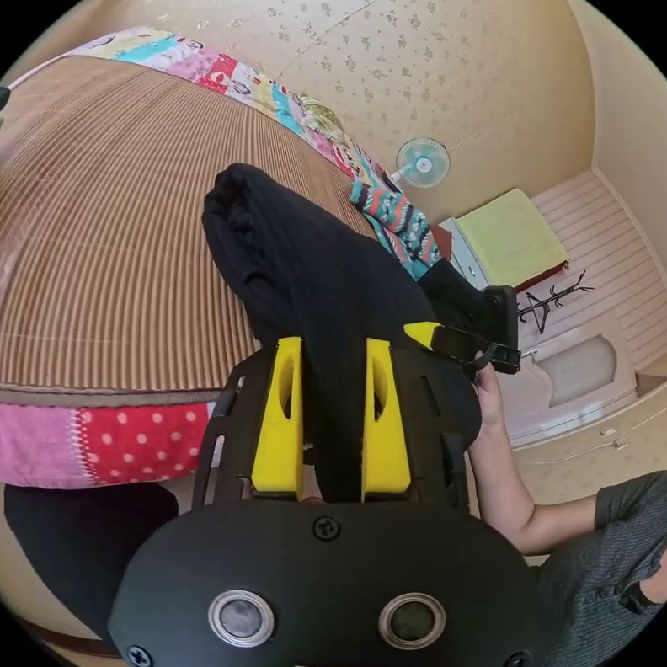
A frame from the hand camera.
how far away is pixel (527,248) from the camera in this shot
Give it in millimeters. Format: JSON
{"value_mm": 2090}
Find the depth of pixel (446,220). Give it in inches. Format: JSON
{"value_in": 100.1}
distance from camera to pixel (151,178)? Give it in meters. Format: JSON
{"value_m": 0.262}
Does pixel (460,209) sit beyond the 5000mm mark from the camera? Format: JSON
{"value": false}
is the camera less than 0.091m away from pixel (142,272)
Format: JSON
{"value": false}
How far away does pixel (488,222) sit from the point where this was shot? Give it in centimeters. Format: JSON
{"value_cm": 238.7}
